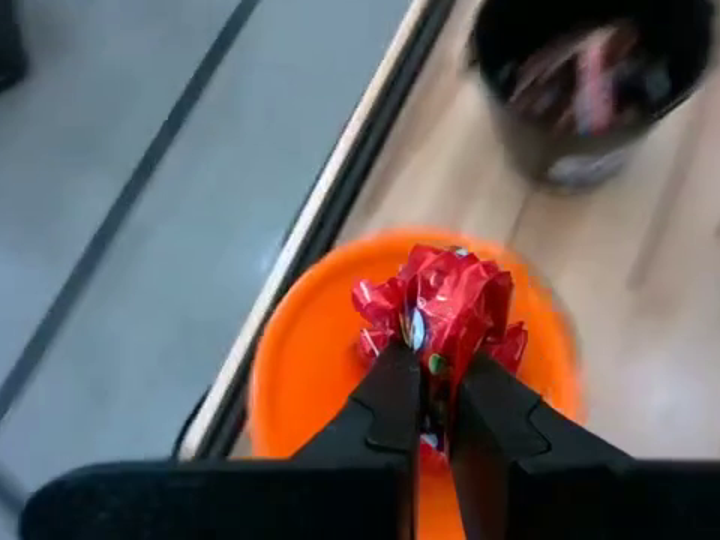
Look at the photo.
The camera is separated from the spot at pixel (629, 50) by 33 centimeters.
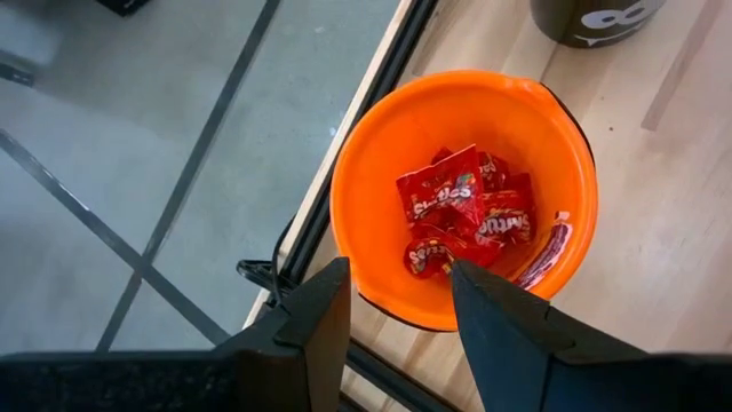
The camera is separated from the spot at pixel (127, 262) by 169 centimeters.
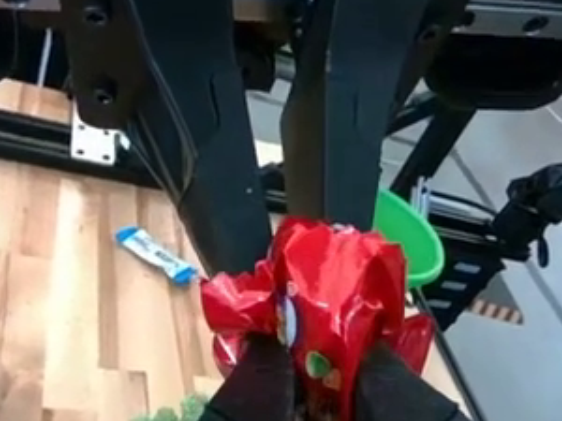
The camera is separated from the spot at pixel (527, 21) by 15 centimeters.
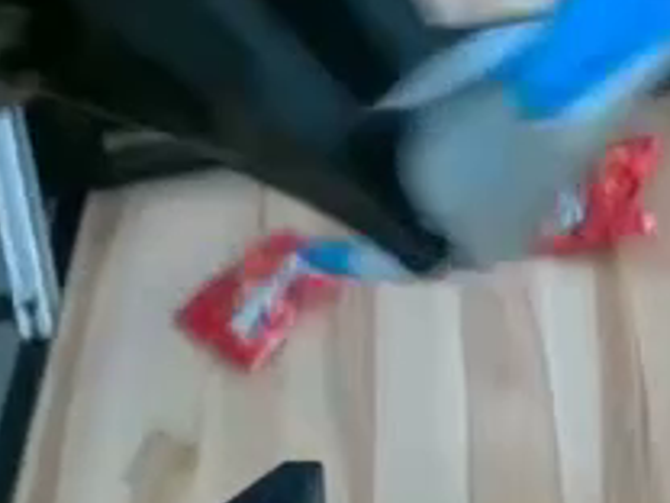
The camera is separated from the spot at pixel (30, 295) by 61 centimeters.
